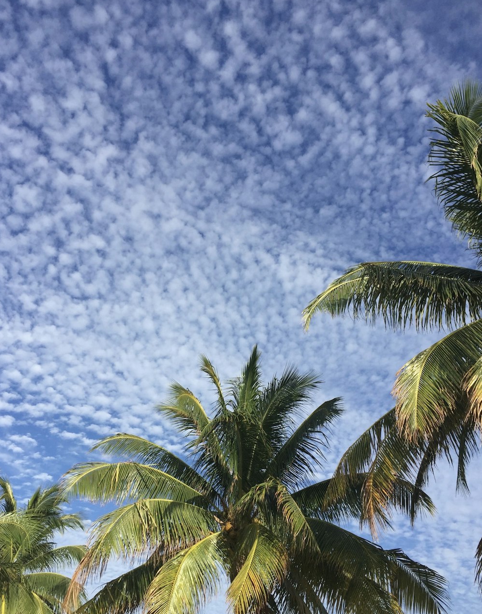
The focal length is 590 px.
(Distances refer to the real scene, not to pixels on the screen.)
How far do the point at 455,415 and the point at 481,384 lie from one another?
5.97 ft

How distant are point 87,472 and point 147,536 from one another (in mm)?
1740

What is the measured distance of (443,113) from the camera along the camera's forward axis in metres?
8.59

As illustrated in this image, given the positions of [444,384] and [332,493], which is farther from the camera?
[332,493]

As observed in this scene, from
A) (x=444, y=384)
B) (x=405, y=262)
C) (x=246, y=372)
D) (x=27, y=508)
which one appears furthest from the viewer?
(x=27, y=508)

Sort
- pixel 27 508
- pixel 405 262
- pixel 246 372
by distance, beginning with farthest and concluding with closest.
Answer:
pixel 27 508 → pixel 246 372 → pixel 405 262

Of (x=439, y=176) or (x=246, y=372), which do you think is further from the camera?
(x=246, y=372)

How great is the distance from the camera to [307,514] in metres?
13.0

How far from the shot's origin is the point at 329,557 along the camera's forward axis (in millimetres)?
11308

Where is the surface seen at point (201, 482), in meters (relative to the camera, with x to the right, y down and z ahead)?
(-0.88, 3.93, 13.26)

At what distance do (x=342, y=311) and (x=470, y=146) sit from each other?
3.45 metres

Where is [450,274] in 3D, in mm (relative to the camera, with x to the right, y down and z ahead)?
(3368, -520, 9490)

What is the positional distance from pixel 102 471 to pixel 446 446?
671 centimetres

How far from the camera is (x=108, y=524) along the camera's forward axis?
1063cm

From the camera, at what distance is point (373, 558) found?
10917mm

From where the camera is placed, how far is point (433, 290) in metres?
9.21

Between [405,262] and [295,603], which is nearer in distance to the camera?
[405,262]

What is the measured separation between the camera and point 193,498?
12.8 metres

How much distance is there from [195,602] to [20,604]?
8.80 metres

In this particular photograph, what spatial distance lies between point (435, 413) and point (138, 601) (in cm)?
726

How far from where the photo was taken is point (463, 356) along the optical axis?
834 centimetres

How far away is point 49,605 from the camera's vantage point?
755 inches

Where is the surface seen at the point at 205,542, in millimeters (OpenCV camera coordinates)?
(-656, 4357, 10964)
